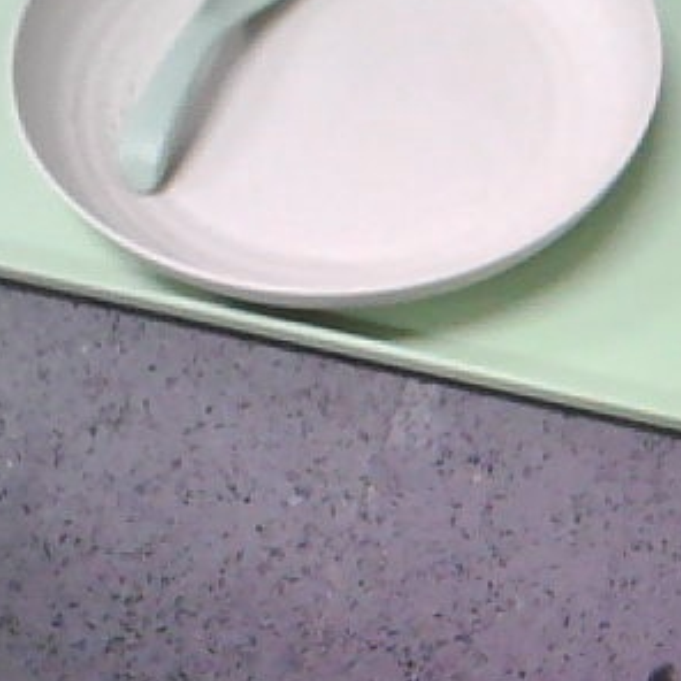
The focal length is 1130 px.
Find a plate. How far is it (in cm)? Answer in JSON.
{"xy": [431, 113], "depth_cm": 42.2}
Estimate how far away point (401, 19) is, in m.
0.446
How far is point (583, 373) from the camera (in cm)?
36.9
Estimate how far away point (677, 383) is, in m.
0.368
